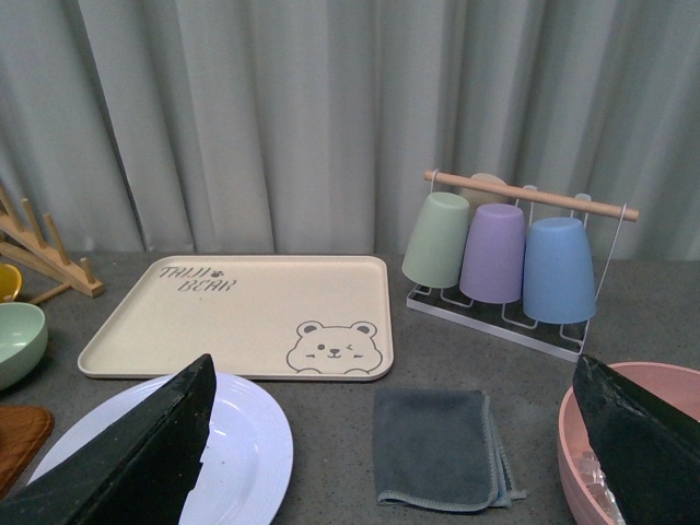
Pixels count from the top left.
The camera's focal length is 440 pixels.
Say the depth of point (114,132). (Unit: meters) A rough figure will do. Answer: around 0.65 m
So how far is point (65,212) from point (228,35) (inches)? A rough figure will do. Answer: around 17 in
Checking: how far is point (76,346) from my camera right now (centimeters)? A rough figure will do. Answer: around 56 cm
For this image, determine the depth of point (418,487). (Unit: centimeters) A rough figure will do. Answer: around 38 cm
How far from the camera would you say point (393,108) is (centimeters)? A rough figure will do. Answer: around 66 cm
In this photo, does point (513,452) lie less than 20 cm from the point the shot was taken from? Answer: no
